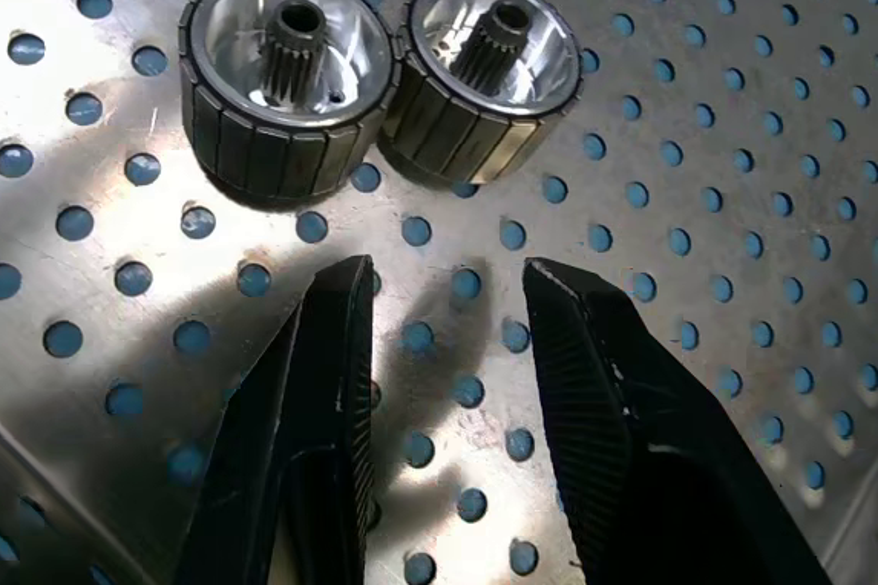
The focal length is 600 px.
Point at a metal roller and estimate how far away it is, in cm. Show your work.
Position in the image: (290, 68)
Opposite edges: (183, 83), (397, 83)
Apparent size = 397 − 183 = 214 px
Actual size ≈ 3.5 cm
Depth = focal length × actual size / apparent size = 600 × 3.5 / 214 = 9.8 cm
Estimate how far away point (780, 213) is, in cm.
14.8
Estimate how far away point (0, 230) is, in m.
0.10
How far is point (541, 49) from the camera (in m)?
0.11
